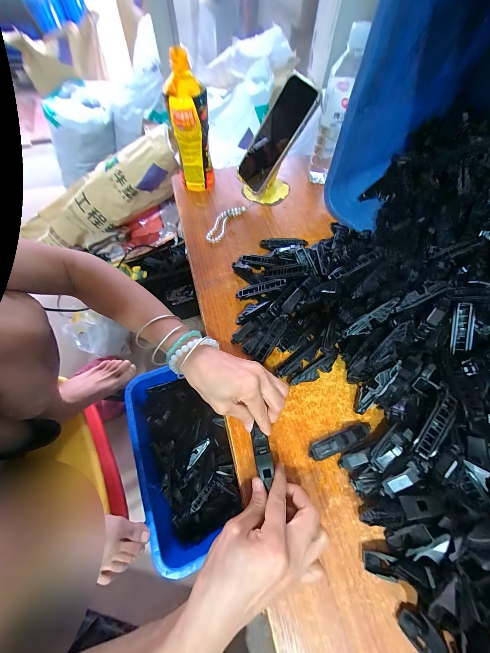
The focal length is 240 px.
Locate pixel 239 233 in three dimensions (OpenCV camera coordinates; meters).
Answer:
(-0.011, -0.175, 0.451)

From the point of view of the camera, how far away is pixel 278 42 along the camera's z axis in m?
1.008

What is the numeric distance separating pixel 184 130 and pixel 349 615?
65.4 cm

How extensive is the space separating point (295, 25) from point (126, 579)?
2.374m

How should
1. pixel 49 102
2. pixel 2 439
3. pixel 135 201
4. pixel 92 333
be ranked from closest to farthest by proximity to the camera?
pixel 2 439 → pixel 135 201 → pixel 92 333 → pixel 49 102

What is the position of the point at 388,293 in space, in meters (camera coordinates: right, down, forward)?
(0.188, -0.044, 0.316)

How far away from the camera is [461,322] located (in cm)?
30.4

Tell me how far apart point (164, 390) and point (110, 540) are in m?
0.331

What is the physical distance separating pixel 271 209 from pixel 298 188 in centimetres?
8.9

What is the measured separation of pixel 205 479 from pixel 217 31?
2.335m

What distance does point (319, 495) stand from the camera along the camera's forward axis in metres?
0.265

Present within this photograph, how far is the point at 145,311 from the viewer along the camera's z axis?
0.961 feet

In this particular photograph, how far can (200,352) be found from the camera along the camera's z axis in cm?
26.7

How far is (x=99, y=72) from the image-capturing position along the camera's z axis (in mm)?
1122

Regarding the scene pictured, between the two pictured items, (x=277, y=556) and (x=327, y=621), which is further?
(x=327, y=621)

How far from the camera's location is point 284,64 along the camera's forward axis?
1.078 metres

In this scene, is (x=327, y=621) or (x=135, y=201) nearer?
(x=327, y=621)

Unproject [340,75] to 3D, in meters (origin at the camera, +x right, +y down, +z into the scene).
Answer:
(0.162, -0.424, 0.408)

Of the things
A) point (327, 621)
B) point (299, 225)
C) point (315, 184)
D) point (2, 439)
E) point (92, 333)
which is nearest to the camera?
point (327, 621)

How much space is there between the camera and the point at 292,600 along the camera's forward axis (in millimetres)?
223

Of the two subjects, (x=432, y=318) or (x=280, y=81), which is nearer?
(x=432, y=318)

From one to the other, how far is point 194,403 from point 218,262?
42.1cm

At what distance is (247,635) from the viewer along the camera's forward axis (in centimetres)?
62.3
